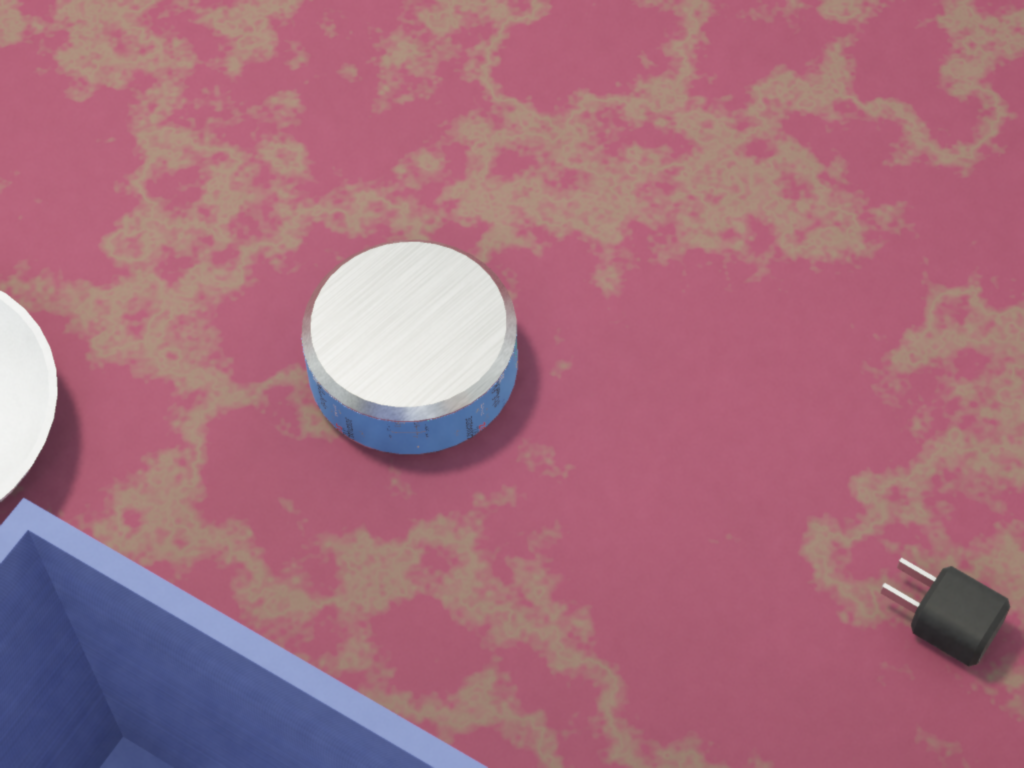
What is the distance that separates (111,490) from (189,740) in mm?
142

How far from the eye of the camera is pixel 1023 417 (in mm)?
843

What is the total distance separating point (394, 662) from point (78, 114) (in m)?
0.30

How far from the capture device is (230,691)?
0.65 metres

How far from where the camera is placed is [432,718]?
2.560ft

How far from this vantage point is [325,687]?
0.60m

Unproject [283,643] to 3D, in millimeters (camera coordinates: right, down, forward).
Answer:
(-86, 98, 797)

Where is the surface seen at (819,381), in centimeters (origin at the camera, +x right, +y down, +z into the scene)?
(12.4, -0.1, 85.3)

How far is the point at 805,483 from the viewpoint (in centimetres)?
82.9

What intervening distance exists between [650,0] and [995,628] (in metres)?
0.34

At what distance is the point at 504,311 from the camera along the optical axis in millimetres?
831

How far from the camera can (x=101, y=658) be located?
703mm

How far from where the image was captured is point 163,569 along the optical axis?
81.3 cm

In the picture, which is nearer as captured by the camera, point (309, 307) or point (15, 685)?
point (15, 685)

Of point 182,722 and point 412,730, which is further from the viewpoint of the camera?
point 182,722

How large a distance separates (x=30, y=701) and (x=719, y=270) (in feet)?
1.13

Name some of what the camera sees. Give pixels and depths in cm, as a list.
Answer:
- charger (953,612): 77.5 cm
